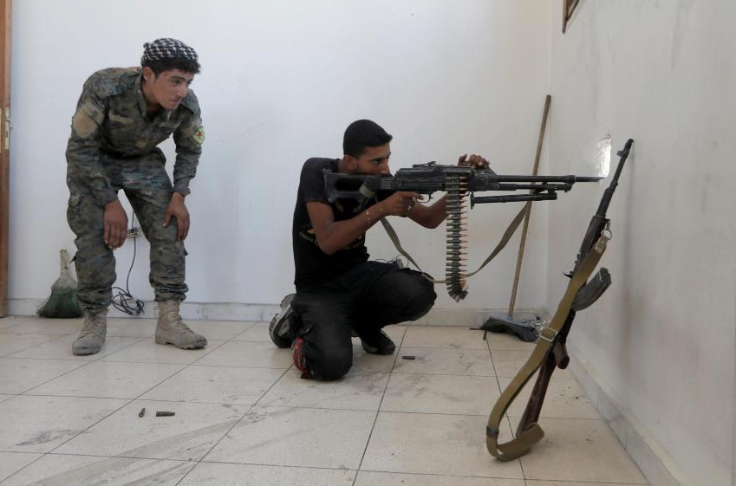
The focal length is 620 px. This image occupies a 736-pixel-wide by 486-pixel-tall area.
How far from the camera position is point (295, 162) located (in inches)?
132

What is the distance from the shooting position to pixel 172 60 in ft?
8.13

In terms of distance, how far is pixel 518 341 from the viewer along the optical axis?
2.92m

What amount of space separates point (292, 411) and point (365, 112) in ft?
6.08

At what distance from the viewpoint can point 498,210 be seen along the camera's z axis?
127 inches

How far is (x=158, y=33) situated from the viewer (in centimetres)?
338

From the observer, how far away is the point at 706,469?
3.76 feet

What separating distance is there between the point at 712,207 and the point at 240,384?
5.28 ft

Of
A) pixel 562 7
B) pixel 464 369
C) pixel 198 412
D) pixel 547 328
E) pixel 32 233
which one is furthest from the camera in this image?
pixel 32 233

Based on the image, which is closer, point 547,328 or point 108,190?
point 547,328

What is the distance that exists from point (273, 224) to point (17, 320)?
1506 millimetres

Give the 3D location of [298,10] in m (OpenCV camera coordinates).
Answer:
(-0.37, -1.25, 3.30)

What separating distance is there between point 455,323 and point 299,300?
114cm

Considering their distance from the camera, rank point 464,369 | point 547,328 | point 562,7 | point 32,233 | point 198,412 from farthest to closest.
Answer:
point 32,233 → point 562,7 → point 464,369 → point 198,412 → point 547,328

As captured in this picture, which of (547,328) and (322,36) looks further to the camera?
(322,36)

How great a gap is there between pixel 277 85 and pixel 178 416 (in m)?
2.03

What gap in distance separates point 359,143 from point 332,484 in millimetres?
1242

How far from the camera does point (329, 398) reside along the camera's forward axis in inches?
80.4

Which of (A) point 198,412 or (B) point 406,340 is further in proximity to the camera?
(B) point 406,340

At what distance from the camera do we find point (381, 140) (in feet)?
7.36

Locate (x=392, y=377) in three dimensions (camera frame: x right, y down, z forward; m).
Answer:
(0.09, 0.50, 2.30)

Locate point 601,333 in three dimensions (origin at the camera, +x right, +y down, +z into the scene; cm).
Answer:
(74, 29, 198)

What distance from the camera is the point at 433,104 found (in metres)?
3.25
